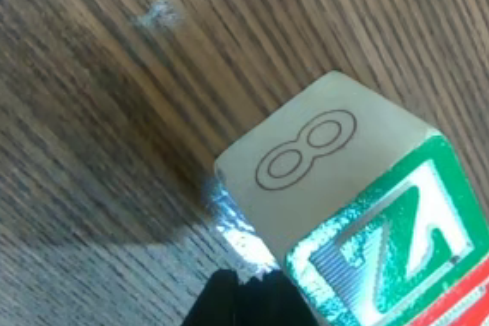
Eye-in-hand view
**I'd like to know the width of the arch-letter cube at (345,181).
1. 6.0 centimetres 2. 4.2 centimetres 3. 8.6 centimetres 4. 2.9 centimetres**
4.

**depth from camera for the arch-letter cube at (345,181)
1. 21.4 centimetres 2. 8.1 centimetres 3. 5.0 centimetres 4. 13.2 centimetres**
2.

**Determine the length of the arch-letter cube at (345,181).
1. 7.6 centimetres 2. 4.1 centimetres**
2.

